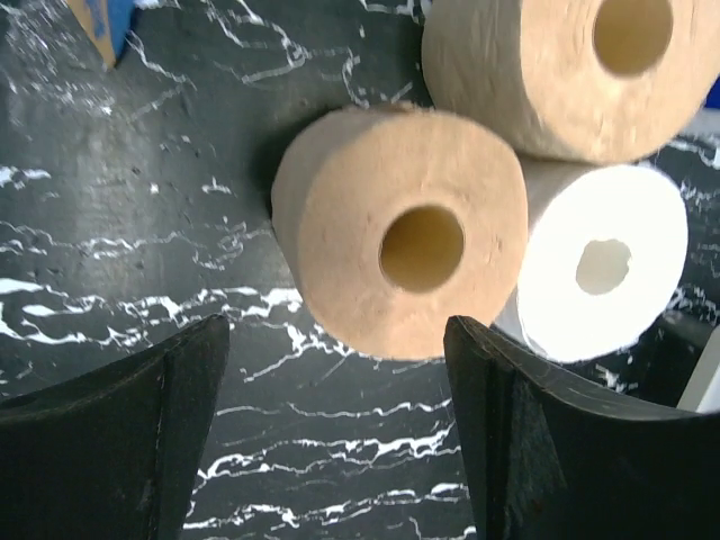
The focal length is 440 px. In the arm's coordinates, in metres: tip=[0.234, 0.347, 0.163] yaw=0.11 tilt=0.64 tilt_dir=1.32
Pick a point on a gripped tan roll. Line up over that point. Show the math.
Gripped tan roll: at (401, 203)
Spot straight below the gripper: (315, 288)
Error right in the image ~ 0.036 m
Error up in the image ~ 0.035 m
Image right, in the arm's axes = (cos(yaw), sin(yaw)) = (cos(0.11), sin(0.11)) = (0.994, 0.110)
Image up, in the arm's axes = (-sin(yaw), cos(yaw)) = (-0.110, 0.994)
Move = error right * image right + error up * image up = 0.036 * (0.994, 0.110) + 0.035 * (-0.110, 0.994) = (0.032, 0.039) m
Goal = tip + move = (0.234, 0.347) + (0.032, 0.039) = (0.266, 0.386) m
Distance to move = sqrt(0.032**2 + 0.039**2) = 0.050 m
Lined up before moving (within 0.02 m)? 0.050 >= 0.02, so no
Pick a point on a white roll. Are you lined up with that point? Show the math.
White roll: at (603, 261)
Spot straight below the gripper: (315, 288)
Error right in the image ~ 0.160 m
Error up in the image ~ -0.002 m
Image right, in the arm's axes = (cos(yaw), sin(yaw)) = (cos(0.11), sin(0.11)) = (0.994, 0.110)
Image up, in the arm's axes = (-sin(yaw), cos(yaw)) = (-0.110, 0.994)
Move = error right * image right + error up * image up = 0.160 * (0.994, 0.110) + (-0.002) * (-0.110, 0.994) = (0.159, 0.016) m
Goal = tip + move = (0.234, 0.347) + (0.159, 0.016) = (0.393, 0.363) m
Distance to move = sqrt(0.159**2 + 0.016**2) = 0.160 m
Lined up (within 0.02 m)? 0.160 >= 0.02, so no
